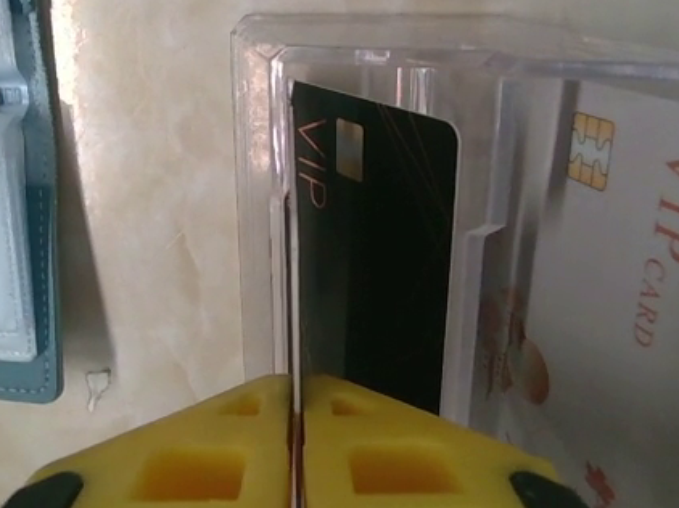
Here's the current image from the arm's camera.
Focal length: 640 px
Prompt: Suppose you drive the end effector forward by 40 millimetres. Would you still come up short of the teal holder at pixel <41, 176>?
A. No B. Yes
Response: B

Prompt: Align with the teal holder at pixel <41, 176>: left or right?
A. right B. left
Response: B

